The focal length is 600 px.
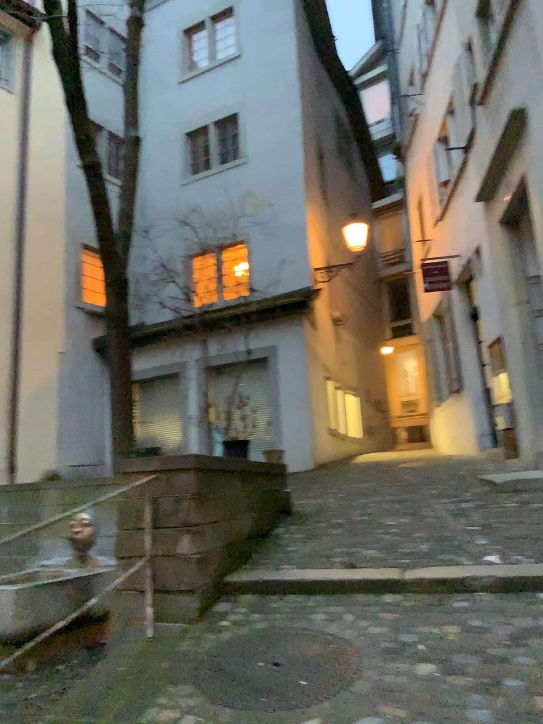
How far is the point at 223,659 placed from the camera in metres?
2.69

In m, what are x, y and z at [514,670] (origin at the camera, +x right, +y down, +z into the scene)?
(0.98, 1.27, 2.41)

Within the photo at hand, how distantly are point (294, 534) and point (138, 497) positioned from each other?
59.3 inches

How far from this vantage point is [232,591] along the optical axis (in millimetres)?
3475

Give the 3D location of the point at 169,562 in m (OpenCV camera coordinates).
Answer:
(-0.57, 1.19, 3.42)

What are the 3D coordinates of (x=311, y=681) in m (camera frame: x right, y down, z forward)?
(0.17, 1.33, 2.44)

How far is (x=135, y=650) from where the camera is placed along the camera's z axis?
285cm

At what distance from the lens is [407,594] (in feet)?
10.6

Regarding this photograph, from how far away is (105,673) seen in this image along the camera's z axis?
2.67 m

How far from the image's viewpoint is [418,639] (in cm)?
271

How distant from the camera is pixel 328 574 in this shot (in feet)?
11.4

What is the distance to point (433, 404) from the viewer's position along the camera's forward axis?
354 cm

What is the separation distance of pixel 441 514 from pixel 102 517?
2.61 metres

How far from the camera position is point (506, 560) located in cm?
343
